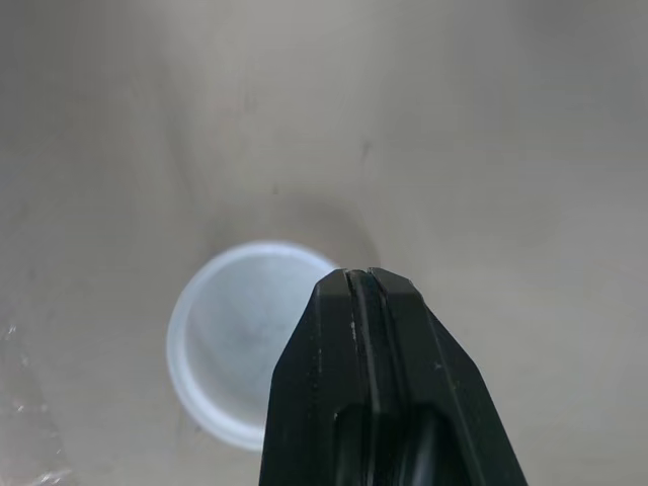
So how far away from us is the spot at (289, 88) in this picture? 0.141m
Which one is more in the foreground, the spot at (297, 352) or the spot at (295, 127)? The spot at (297, 352)
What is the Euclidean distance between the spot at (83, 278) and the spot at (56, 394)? 0.041m
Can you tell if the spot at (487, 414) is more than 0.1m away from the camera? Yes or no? No
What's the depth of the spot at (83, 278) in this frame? 0.138m
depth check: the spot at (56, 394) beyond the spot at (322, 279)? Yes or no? Yes
